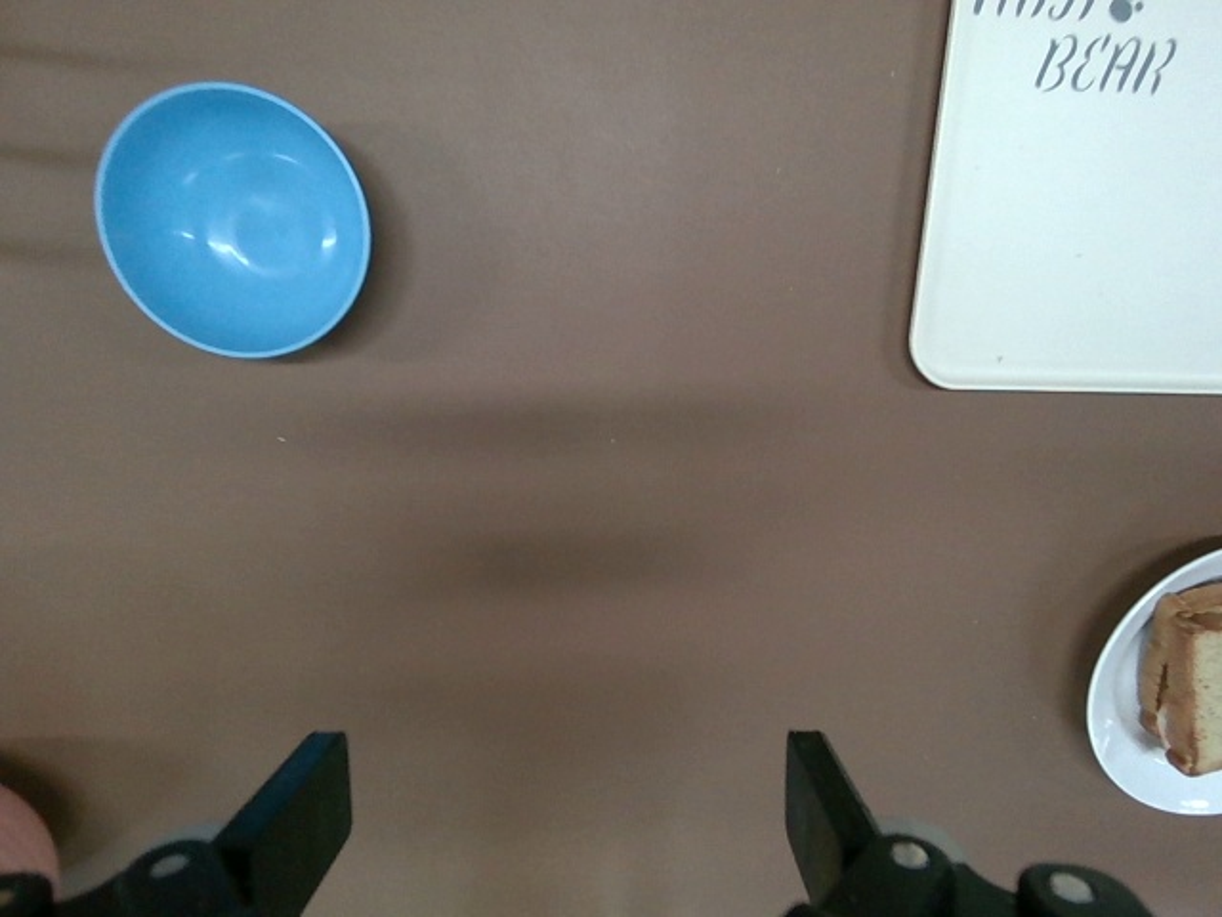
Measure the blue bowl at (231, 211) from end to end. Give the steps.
Physical size: about 13.2 cm
Edge pixels: (142, 309), (322, 129)
Apparent size = sqrt((322 - 142)^2 + (309 - 129)^2) = 255 px
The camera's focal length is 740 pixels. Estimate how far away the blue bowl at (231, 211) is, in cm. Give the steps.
Depth = focal length * physical size / apparent size = 740 * 13.2 / 255 = 38.3 cm
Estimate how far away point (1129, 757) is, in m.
0.55
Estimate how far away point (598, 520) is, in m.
0.48
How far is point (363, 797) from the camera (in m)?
0.53
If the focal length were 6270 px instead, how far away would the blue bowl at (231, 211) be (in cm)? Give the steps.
Depth = focal length * physical size / apparent size = 6270 * 13.2 / 255 = 324.6 cm
